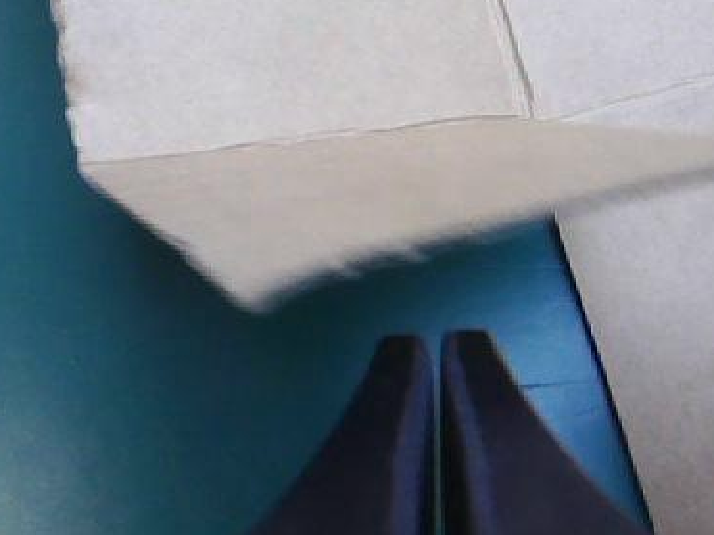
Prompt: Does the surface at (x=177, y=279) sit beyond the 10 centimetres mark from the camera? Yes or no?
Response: Yes.

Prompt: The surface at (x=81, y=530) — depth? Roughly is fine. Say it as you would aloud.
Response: Twenty centimetres.

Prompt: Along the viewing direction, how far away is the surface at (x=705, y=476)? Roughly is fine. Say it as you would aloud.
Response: Twenty centimetres.

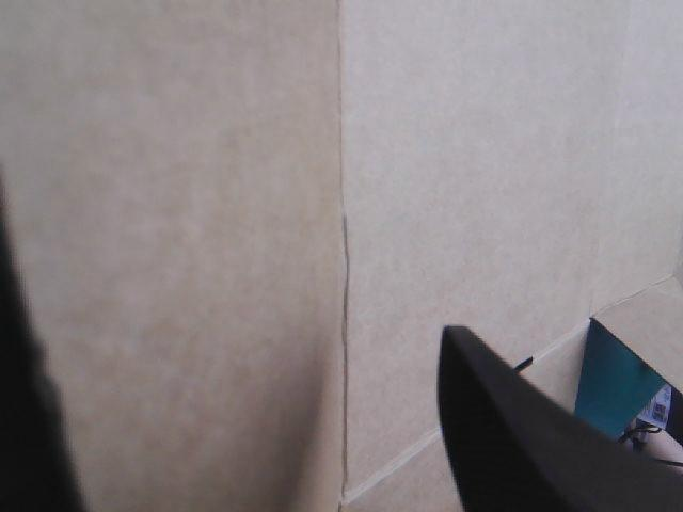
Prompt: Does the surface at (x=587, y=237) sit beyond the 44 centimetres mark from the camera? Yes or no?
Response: No.

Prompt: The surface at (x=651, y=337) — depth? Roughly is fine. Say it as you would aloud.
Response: Twenty-seven centimetres.

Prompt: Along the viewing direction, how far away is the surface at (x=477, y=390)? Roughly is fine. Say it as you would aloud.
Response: Nine centimetres.

